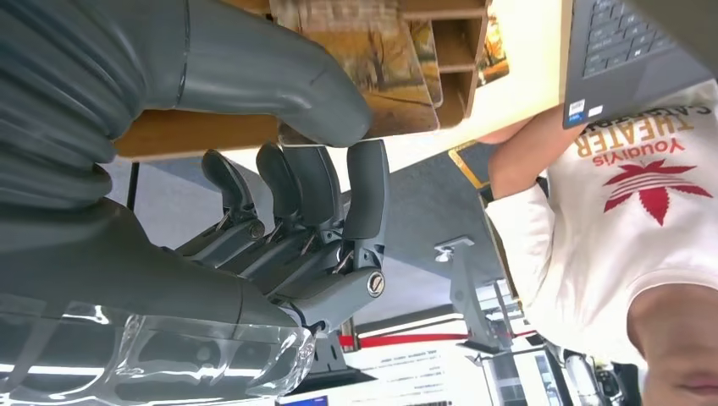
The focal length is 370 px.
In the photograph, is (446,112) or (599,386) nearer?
(446,112)

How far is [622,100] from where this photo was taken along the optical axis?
438 millimetres

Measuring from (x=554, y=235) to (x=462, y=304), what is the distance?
288.0cm

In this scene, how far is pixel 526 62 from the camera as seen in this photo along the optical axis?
37.1 centimetres

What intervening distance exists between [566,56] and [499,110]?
0.094 metres

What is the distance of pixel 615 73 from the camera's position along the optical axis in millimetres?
388

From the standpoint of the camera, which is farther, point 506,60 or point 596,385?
point 596,385

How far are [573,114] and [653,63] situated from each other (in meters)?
0.090

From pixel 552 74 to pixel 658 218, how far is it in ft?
0.959

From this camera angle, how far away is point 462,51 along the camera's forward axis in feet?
0.642

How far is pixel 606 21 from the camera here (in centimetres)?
32.0

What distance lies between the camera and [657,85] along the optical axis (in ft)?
1.389

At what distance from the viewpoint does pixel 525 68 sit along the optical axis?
1.245 feet

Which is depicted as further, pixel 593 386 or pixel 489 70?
pixel 593 386

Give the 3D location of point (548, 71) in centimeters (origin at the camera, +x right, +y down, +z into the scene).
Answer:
(20.4, -14.6, 38.8)

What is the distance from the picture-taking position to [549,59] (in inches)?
14.66

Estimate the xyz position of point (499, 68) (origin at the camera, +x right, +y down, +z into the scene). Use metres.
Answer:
(0.147, -0.144, 0.375)

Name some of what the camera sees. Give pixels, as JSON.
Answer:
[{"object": "room key", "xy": [373, 59]}]
